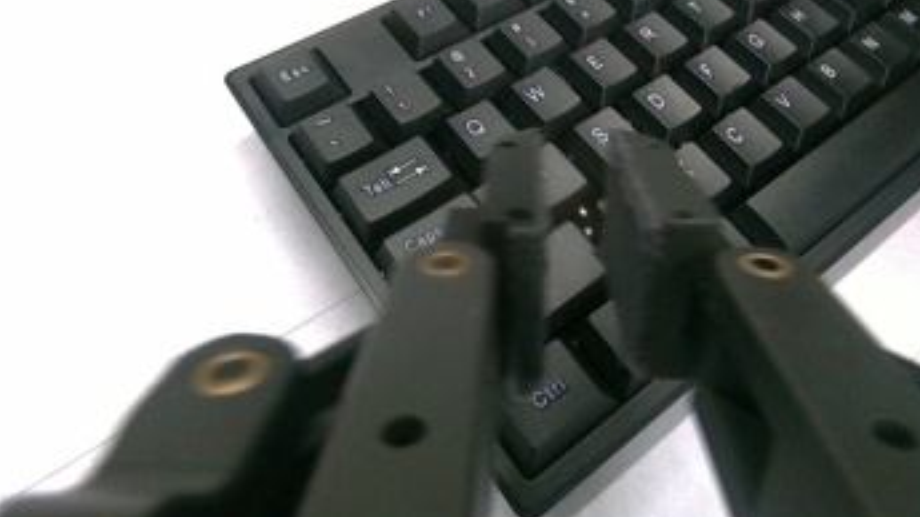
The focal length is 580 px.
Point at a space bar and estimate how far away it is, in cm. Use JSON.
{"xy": [793, 211], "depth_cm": 13.3}
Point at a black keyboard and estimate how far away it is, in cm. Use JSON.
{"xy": [817, 43], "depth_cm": 16.0}
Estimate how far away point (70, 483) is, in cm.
11.3
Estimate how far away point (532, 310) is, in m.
0.08
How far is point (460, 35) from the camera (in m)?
0.16
